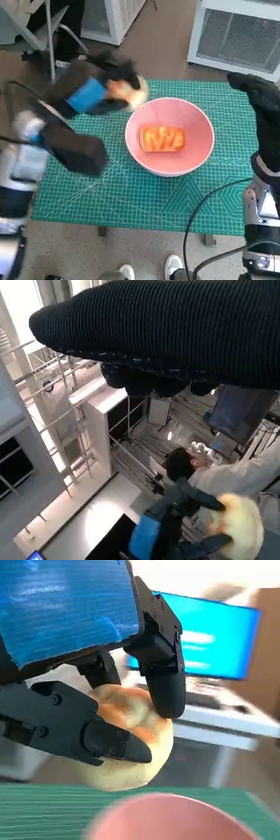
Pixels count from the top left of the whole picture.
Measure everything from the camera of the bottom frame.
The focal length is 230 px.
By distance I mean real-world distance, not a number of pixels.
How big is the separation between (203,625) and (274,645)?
103.36 inches

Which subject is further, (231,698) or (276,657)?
(276,657)

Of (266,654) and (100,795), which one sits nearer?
(100,795)

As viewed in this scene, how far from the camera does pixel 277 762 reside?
232.8cm

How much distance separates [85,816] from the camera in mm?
356

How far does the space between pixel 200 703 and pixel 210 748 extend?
14.36 inches

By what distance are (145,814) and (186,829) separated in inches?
2.36

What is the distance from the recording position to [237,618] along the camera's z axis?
100.3 centimetres

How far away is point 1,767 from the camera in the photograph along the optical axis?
126.8 cm

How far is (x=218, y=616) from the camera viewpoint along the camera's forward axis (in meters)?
1.00

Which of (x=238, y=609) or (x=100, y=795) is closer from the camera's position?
(x=100, y=795)

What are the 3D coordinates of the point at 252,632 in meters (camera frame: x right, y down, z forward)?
(0.503, -0.305, 1.011)

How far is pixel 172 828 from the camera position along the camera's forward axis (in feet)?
0.94

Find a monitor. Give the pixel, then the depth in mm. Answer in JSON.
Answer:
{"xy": [215, 636], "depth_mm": 1014}

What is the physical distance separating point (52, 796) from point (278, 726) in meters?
0.89

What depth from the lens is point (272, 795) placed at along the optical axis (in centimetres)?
171.3

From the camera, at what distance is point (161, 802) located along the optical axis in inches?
11.26

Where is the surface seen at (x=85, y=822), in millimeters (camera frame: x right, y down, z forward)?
(-84, 185, 345)
